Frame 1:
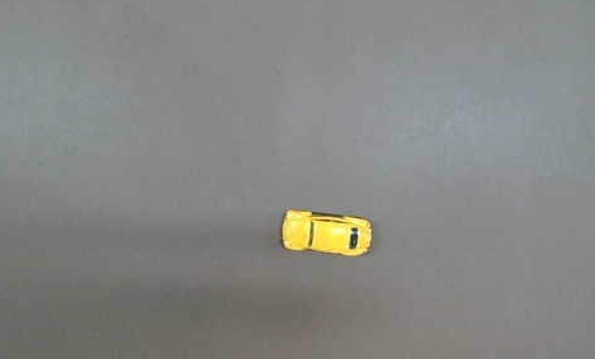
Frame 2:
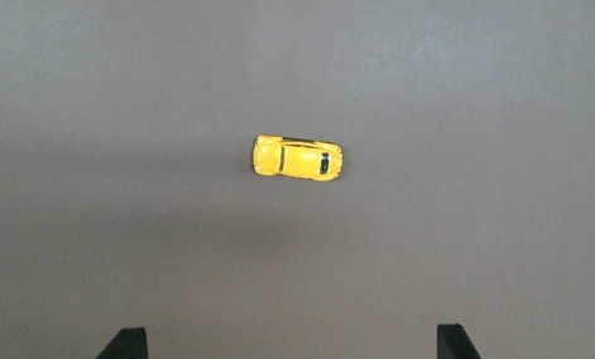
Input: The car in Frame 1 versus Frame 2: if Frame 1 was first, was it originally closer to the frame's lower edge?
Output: Yes.
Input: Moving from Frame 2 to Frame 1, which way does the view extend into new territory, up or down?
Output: Up.
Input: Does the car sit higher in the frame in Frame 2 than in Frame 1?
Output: Yes.
